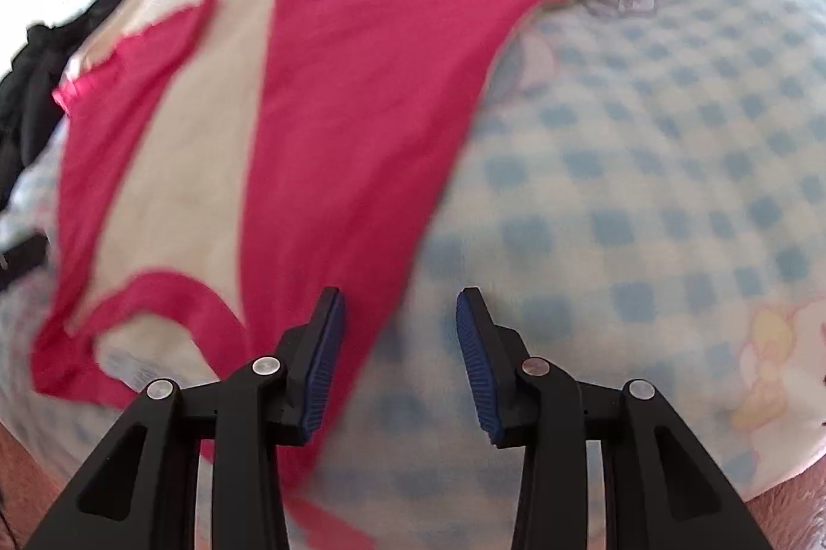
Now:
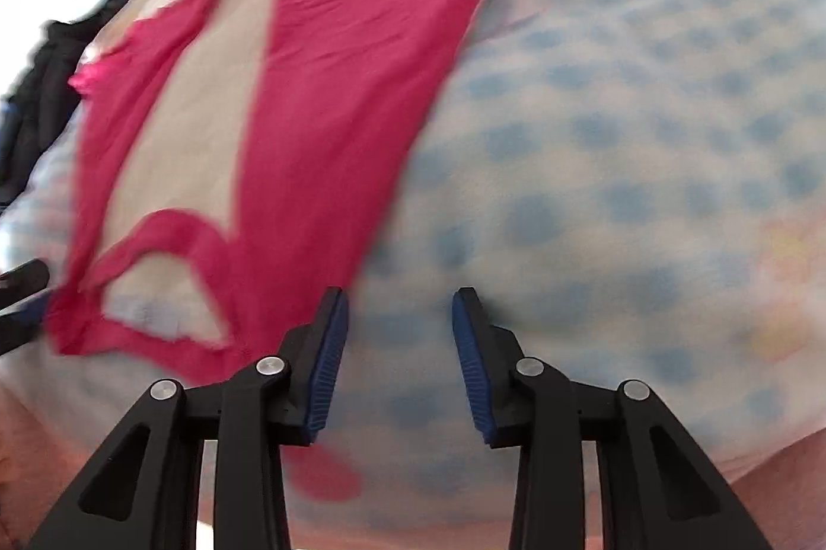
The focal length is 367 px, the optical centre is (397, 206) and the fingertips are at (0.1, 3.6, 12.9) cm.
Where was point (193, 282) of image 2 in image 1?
[194, 352]
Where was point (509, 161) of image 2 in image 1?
[520, 253]
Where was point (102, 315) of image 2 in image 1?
[94, 366]
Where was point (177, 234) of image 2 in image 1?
[174, 300]
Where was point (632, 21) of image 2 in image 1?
[644, 89]
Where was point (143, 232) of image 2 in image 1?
[136, 288]
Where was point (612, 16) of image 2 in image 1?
[623, 82]
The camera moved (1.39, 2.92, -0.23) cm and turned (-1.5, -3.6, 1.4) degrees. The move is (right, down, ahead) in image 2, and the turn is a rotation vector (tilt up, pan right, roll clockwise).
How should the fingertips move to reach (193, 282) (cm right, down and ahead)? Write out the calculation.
Match in image 1: (194, 352)
Lens distortion: too large to triangulate
Depth: about 15.8 cm
Right of the camera: about -10.0 cm
Down from the camera: about 3.8 cm
Offset = (right, down, depth) - fingertips = (-10.0, 3.8, 15.8) - (0.1, 3.6, 12.9) = (-10.1, 0.2, 2.9) cm
Would closing now pinch that exact spot? no
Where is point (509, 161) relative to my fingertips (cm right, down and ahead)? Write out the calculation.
Match in image 1: (520, 253)
Lens distortion: small
With the camera's turn undone = (520, 253) rotated by (1.5, 3.6, -1.4) degrees = (547, 241)
Parallax in y = 241 - 161 = 80 px
Pixels from centre = 241 - 206 = 35 px
Depth = (focal length * move down - pixels from centre * move ahead) / parallax = (367 * 2.92 - 35 * (-0.23)) / 80 = (1071.64 - (-8.05)) / 80 = 1079.69 / 80 = 13.5 cm
Right of the camera: about 4.3 cm
Down from the camera: about -1.7 cm
Offset = (right, down, depth) - fingertips = (4.3, -1.7, 13.5) - (0.1, 3.6, 12.9) = (4.2, -5.3, 0.6) cm
Would closing now pinch that exact spot? no
